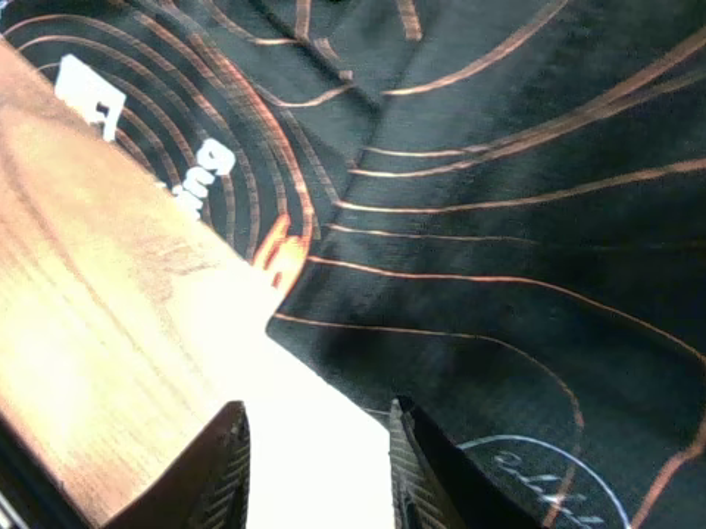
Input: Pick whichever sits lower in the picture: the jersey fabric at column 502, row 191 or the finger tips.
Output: the finger tips
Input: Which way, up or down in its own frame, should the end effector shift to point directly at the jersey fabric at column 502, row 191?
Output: up
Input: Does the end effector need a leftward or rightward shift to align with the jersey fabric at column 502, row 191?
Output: right
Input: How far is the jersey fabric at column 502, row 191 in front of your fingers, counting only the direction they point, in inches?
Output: 0.4
